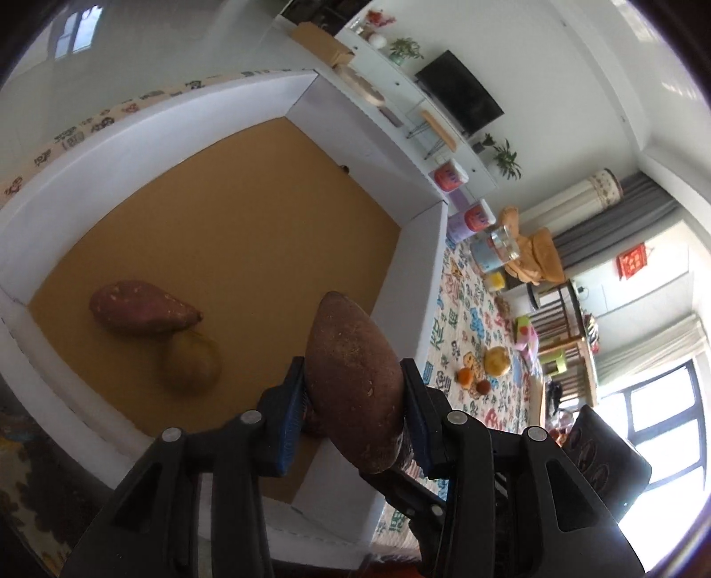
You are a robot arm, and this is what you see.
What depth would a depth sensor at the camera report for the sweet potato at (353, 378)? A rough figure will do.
About 9 centimetres.
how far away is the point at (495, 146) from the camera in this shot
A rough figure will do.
About 230 centimetres.
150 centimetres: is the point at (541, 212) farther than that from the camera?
Yes.
